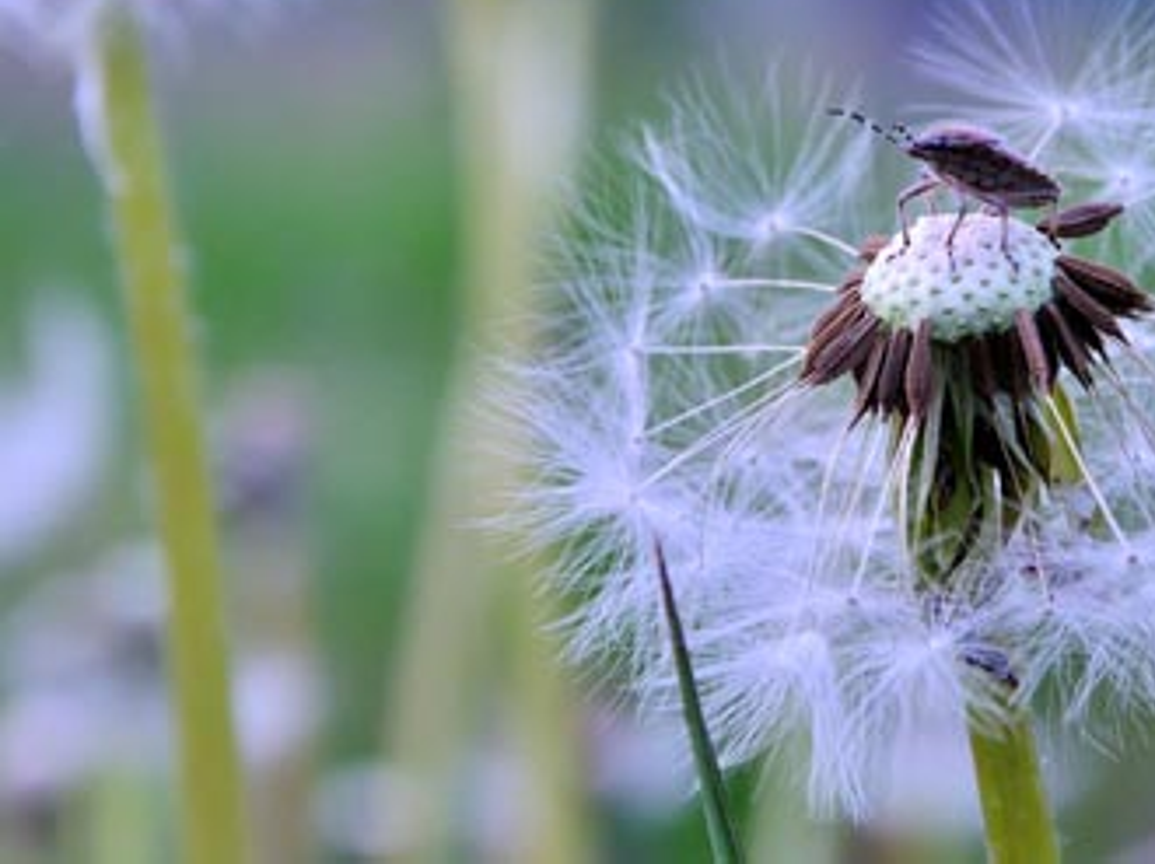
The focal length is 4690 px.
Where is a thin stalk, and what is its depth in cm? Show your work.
Position in the image: (698, 732)
Edge pixels: (656, 547), (729, 862)
Size in pixels = √((729 - 656)² + (862 - 547)²) = 323 px
Physical size ≈ 1.3 cm
Depth = focal length × physical size / size in pixels = 4690 × 1.3 / 323 = 18.9 cm
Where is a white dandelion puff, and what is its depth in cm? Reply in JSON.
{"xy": [1041, 407], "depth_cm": 19.9}
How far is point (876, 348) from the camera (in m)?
0.201
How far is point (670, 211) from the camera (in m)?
0.235
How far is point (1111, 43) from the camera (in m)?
0.231
